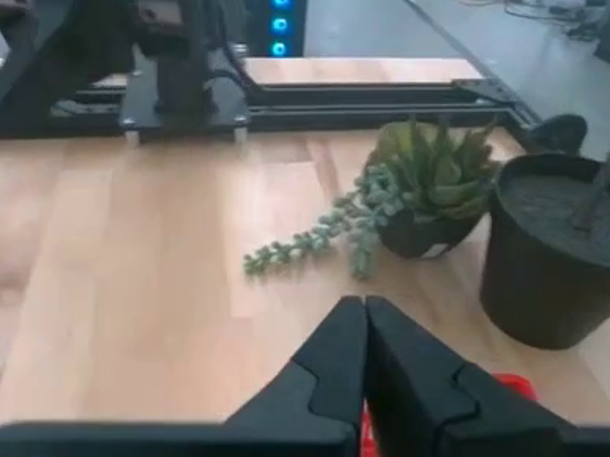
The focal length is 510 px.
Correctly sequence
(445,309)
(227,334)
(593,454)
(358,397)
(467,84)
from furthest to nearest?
(467,84)
(445,309)
(227,334)
(358,397)
(593,454)

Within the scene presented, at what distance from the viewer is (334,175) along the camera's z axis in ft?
1.637

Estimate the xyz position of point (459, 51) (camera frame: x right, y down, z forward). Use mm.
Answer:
(951, -1088, 3146)

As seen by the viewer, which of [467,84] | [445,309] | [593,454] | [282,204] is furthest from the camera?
[467,84]

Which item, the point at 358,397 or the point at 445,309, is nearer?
the point at 358,397

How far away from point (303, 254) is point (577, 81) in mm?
3079

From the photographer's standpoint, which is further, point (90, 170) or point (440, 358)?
point (90, 170)

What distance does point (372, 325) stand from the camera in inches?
3.54

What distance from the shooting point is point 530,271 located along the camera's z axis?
0.314 m

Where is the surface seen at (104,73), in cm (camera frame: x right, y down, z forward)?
(-9.8, -7.6, 25.5)

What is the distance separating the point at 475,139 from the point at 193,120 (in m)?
0.285

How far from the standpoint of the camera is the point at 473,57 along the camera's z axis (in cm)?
307.5

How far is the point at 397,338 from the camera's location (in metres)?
0.083

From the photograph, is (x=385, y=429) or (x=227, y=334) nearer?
(x=385, y=429)

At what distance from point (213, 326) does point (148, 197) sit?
157mm

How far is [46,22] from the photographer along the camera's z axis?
214 millimetres

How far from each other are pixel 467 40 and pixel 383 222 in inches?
129.17

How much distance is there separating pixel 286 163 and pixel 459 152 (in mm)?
202

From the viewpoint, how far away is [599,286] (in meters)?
0.294

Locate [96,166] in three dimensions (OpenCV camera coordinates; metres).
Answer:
(-0.193, -0.058, 0.481)

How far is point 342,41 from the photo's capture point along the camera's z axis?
3.068 meters

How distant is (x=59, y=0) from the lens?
21.7 cm

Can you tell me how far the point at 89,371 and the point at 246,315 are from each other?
10.6cm
